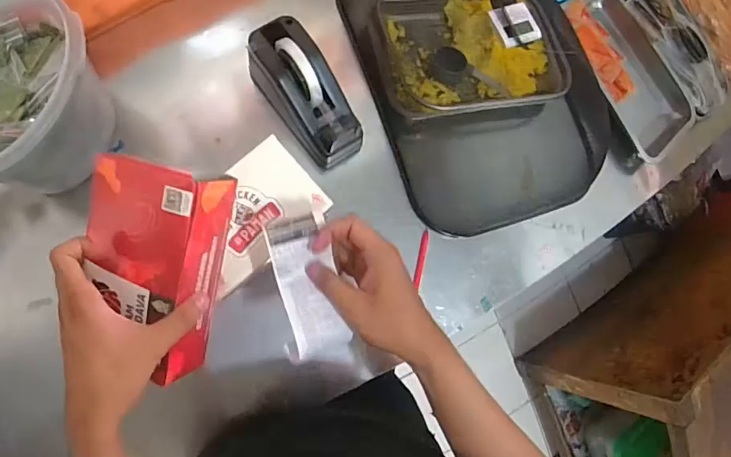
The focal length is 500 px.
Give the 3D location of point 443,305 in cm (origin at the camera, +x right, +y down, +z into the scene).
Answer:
(11.2, 10.6, 68.8)

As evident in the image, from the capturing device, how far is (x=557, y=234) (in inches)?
28.96

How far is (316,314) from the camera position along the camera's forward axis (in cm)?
44.3

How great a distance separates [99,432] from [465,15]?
0.75m

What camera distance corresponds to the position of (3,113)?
448 mm

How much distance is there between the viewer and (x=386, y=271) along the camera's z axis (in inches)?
16.58

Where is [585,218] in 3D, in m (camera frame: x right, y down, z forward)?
(0.363, -0.015, 0.749)

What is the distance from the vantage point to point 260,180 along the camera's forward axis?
550mm

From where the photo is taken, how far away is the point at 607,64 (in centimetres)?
78.5

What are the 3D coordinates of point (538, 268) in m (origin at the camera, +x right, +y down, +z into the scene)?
(0.268, 0.059, 0.726)

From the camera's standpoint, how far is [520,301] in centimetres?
162.0

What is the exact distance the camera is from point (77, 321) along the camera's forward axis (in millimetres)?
307

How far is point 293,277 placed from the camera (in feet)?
1.46

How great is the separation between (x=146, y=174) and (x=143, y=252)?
6.1 cm
